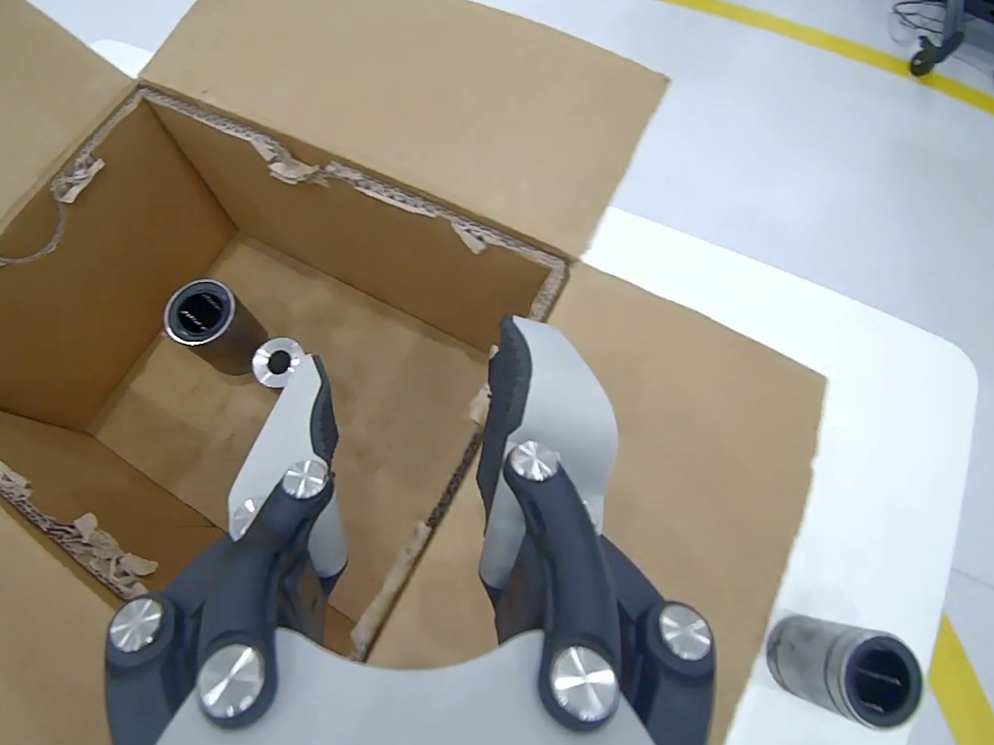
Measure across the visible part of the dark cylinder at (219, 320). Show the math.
Physical size ≈ 4.7 cm
Endpoints: (197, 355), (234, 297)
Apparent size = sqrt((234 - 197)^2 + (355 - 297)^2) = 69 px
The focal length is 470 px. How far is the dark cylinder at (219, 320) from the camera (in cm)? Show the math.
Distance from the camera = focal length * physical size / apparent size = 470 * 4.7 / 69 = 32.0 cm
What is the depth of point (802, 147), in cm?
115.7
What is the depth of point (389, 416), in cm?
35.9
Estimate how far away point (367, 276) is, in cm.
36.3
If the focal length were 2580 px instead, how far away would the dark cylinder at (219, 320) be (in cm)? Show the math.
Distance from the camera = focal length * physical size / apparent size = 2580 * 4.7 / 69 = 175.7 cm
